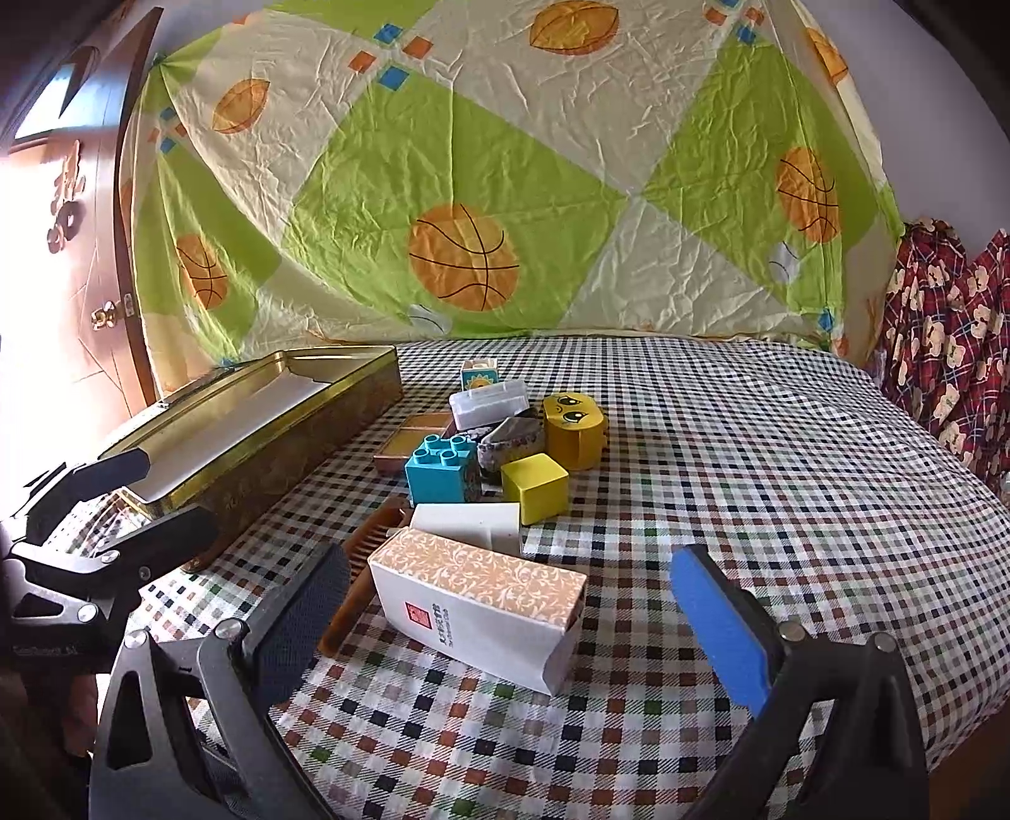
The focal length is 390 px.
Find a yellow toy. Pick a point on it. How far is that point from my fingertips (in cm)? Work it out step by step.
Where the fingertips would meet: at (512, 541), depth ≈ 12.9 cm
Yellow toy: at (534, 482), depth ≈ 20.3 cm
Forward = object depth - fingertip depth = 20.3 - 12.9 = 7.4 cm
Right of the fingertips ≈ 1.2 cm
Down from the fingertips ≈ -1.1 cm
Straight-line distance = √(forward² + right² + down²) = √(7.4² + 1.2² + (-1.1)²) = 7.6 cm
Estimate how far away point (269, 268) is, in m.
0.530
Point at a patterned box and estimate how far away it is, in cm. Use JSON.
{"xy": [506, 616], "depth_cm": 11.2}
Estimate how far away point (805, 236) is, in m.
0.406
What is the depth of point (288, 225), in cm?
47.9
